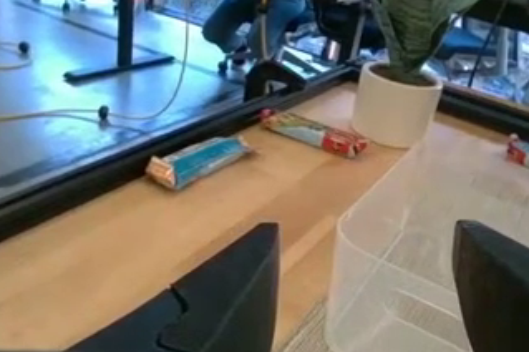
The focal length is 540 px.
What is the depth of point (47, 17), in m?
3.804
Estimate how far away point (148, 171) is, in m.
0.458
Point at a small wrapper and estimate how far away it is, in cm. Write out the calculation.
Position in the image: (342, 143)
Opposite edges: (261, 117), (362, 149)
Apparent size = sqrt((362 - 261)^2 + (149 - 117)^2) = 106 px
Actual size ≈ 11.9 cm
Depth = focal length * actual size / apparent size = 540 * 11.9 / 106 = 60.6 cm
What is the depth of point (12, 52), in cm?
310.0
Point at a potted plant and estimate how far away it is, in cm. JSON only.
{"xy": [417, 7], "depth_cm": 58.4}
